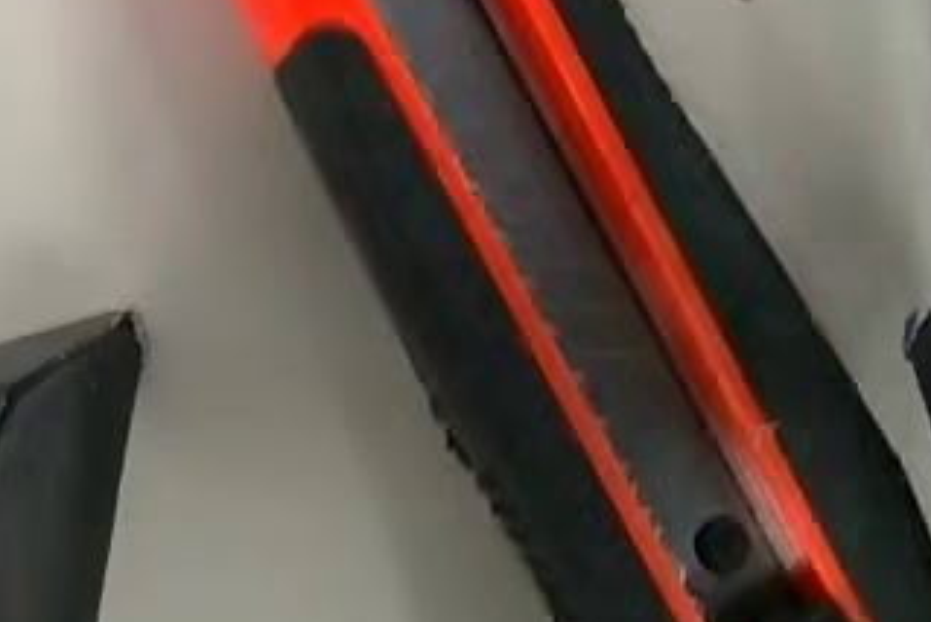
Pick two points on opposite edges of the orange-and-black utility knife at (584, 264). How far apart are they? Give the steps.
Physical size ≈ 3.1 cm
Edges: (406, 346), (733, 196)
Size in the image = √((733 − 406)² + (346 − 196)²) = 360 px
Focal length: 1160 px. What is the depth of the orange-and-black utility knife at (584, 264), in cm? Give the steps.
Depth = focal length × physical size / size in the image = 1160 × 3.1 / 360 = 10.0 cm
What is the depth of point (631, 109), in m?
0.097
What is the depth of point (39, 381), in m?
0.080
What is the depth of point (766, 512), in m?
0.099
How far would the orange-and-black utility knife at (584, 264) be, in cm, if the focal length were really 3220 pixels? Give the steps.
Depth = focal length × physical size / size in the image = 3220 × 3.1 / 360 = 27.7 cm
